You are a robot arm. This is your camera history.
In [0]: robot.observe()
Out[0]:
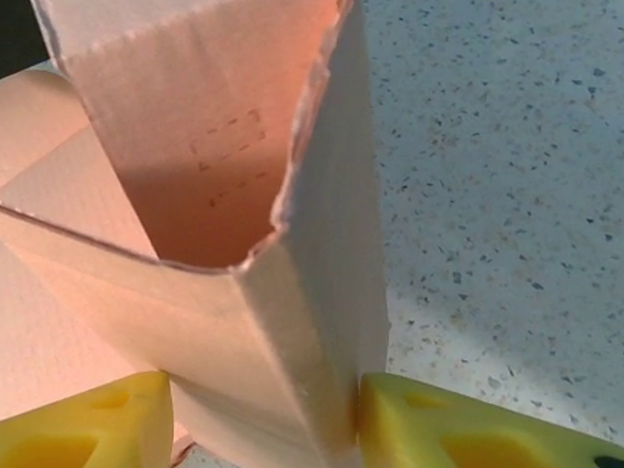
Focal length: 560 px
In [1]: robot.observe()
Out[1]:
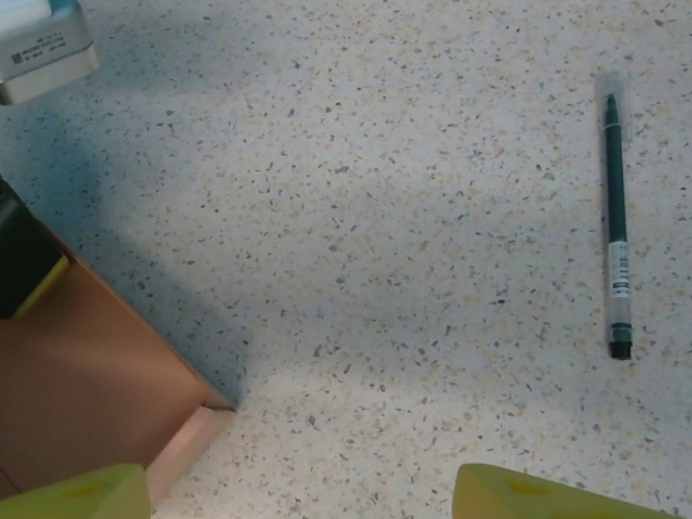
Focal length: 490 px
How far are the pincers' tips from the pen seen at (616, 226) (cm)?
20.7
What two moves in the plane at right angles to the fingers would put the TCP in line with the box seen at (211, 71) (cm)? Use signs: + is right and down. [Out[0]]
[-0.7, -5.4]
